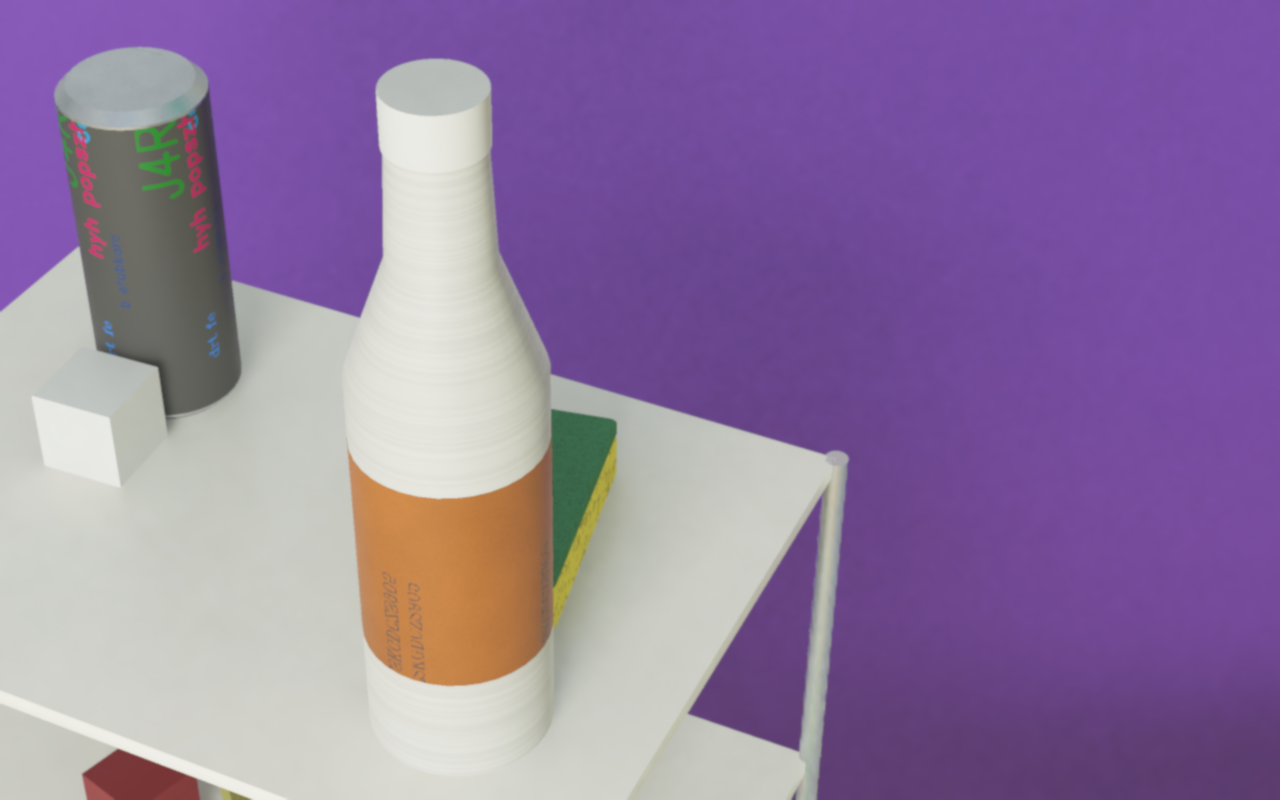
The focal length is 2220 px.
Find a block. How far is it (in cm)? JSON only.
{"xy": [100, 416], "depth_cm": 79.1}
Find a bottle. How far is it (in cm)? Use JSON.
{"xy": [449, 448], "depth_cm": 62.0}
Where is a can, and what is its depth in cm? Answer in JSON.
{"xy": [152, 220], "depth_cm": 78.2}
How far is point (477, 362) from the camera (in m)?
0.61
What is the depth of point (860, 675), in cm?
159.6
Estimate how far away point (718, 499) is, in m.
0.81
